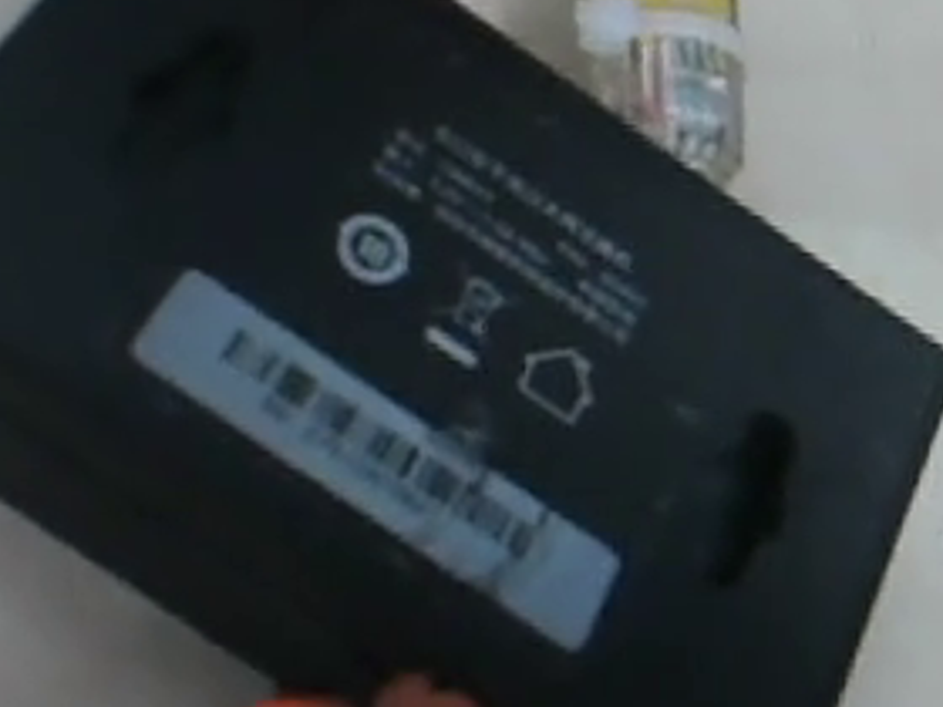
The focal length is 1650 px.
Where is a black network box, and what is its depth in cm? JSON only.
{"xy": [264, 277], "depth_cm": 11.7}
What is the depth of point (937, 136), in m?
0.186
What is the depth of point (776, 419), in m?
0.128
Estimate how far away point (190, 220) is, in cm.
11.7
